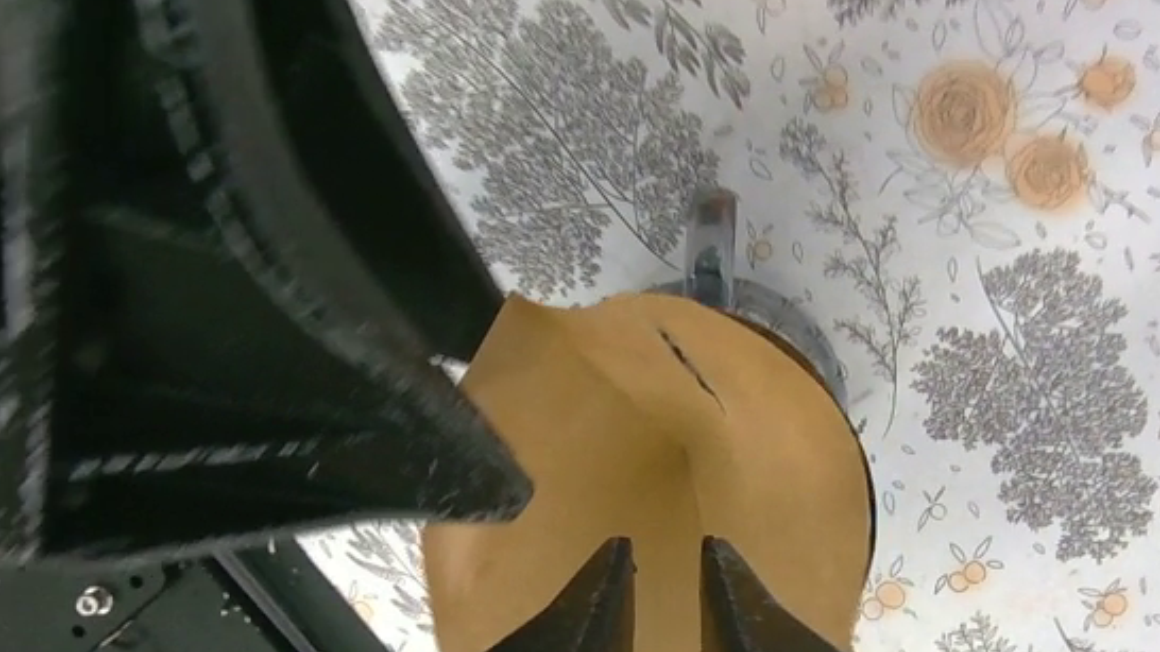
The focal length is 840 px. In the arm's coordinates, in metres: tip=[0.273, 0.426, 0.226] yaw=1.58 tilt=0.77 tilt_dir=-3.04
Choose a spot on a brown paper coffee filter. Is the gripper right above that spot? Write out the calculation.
Brown paper coffee filter: at (651, 447)
Spot straight below the gripper: (682, 510)
Gap right in the picture: about -0.007 m
Gap up in the picture: about 0.016 m
Picture right, in the arm's axes = (cos(yaw), sin(yaw)) = (cos(1.58), sin(1.58)) = (-0.009, 1.000)
Picture up, in the arm's axes = (-sin(yaw), cos(yaw)) = (-1.000, -0.009)
Move = gap right * picture right + gap up * picture up = -0.007 * (-0.009, 1.000) + 0.016 * (-1.000, -0.009) = (-0.016, -0.007) m
New position = tip + move = (0.273, 0.426) + (-0.016, -0.007) = (0.257, 0.419) m
Length of the move = sqrt((-0.016)^2 + (-0.007)^2) = 0.017 m
Lined up (within 0.02 m)? 0.017 < 0.02, so yes
